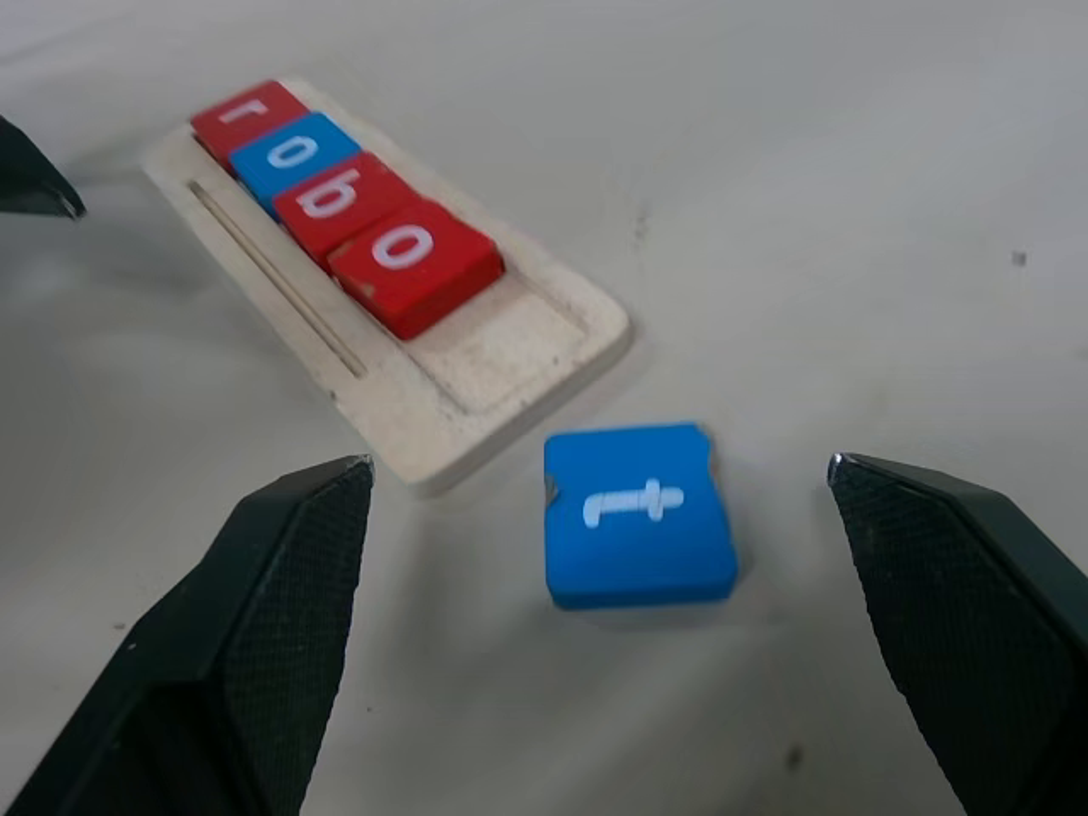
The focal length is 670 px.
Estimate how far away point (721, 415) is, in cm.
12.4
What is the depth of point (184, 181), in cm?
20.1
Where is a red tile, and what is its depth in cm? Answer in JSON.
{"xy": [240, 119], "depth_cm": 20.5}
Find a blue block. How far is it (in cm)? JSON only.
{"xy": [636, 526], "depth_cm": 10.8}
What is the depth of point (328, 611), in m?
0.08
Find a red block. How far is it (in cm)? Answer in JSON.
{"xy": [420, 262], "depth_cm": 15.2}
